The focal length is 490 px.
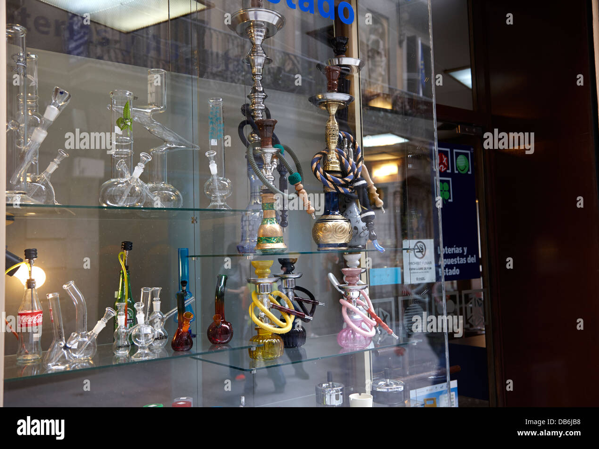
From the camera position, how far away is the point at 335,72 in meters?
2.20

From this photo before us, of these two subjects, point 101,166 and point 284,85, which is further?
point 284,85

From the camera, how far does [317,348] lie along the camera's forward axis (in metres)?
2.01

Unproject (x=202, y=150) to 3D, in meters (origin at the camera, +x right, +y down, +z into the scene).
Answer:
(-0.39, -0.29, 1.97)

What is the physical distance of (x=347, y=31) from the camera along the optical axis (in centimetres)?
244

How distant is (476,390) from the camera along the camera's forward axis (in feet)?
10.9

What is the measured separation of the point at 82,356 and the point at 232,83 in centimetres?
120

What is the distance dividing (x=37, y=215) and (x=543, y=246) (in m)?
2.94

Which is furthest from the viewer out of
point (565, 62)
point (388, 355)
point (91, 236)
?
point (565, 62)

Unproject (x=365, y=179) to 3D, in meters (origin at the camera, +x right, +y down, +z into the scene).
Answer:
(0.30, -0.20, 2.22)

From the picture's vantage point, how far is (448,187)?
3330 mm

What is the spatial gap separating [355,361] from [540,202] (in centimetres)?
184

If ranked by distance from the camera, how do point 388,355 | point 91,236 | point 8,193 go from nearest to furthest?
point 8,193 → point 91,236 → point 388,355

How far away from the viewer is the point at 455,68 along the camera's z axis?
3.39 m

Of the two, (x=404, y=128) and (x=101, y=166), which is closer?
(x=101, y=166)

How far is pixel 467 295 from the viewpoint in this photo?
334 cm

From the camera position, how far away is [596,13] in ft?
9.00

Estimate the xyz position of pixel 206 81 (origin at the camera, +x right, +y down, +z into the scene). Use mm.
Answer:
(-384, -588, 2033)

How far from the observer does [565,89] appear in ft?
10.2

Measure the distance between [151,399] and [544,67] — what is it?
10.1 feet

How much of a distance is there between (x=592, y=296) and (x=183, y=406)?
2515mm

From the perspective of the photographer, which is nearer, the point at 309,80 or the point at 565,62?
the point at 309,80

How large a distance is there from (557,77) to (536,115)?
26 cm
